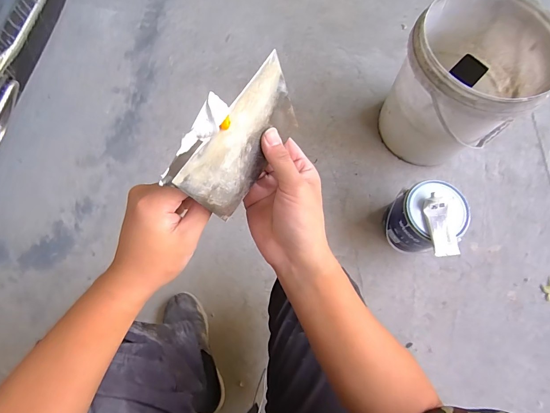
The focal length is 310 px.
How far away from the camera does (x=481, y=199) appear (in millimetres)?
879

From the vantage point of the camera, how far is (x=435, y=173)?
90.3 cm

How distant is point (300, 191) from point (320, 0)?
1.09m

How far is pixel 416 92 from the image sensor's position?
0.69 m

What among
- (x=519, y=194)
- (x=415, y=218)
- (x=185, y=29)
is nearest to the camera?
(x=415, y=218)

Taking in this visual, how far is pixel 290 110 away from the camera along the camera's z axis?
0.29 m

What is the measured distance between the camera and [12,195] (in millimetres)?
829

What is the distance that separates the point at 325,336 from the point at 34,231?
84.8 centimetres

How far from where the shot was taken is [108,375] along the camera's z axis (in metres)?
0.31

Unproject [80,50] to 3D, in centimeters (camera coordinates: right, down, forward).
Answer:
(-61.3, -49.3, 97.3)

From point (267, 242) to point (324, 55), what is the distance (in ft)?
3.08

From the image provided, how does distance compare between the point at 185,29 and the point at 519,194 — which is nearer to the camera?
the point at 519,194

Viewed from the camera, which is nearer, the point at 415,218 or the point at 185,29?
the point at 415,218

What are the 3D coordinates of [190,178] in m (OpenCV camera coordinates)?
(-0.066, -0.023, 0.246)

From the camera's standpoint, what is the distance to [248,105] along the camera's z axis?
25.8 cm

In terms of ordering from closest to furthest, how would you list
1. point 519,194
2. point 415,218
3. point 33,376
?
point 33,376 → point 415,218 → point 519,194

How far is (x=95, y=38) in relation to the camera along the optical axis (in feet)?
3.25

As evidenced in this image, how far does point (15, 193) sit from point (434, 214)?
1.05m

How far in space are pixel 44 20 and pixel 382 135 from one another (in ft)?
2.77

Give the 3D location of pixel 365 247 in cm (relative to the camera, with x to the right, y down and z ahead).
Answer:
(23.9, 10.6, 81.9)

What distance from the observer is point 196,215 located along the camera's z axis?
0.29 meters

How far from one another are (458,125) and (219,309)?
70.3 centimetres

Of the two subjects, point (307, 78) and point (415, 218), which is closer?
point (415, 218)
